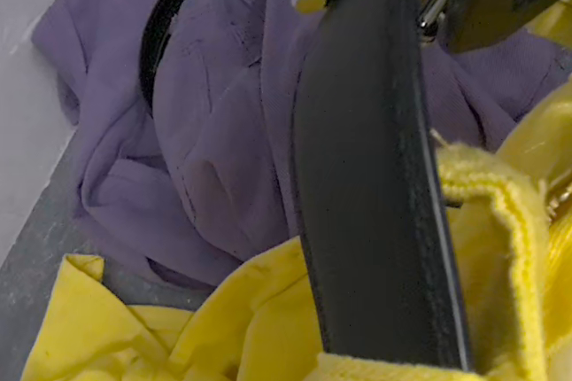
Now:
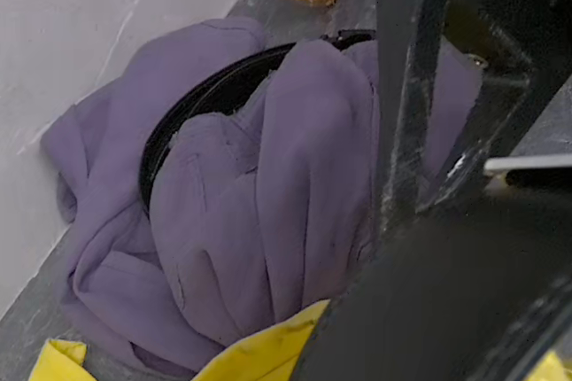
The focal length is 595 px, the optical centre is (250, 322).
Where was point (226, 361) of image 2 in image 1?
[242, 278]
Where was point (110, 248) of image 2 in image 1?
[116, 155]
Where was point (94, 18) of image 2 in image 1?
out of view
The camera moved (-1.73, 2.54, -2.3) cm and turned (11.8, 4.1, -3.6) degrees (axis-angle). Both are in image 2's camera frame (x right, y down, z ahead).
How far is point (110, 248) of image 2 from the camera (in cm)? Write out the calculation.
In image 1: (116, 155)
Lens distortion: small, but non-square pixels can throw off triangulation
Depth by eye ≈ 52.2 cm
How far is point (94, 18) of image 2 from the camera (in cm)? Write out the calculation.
In image 1: out of view, so can't triangulate
Depth by eye ≈ 59.0 cm
